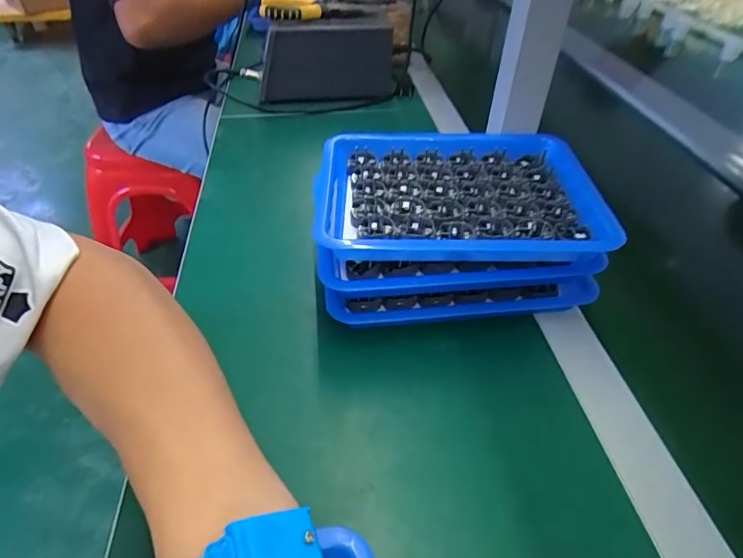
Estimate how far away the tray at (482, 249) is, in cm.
40.0
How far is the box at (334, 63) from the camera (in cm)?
70.1
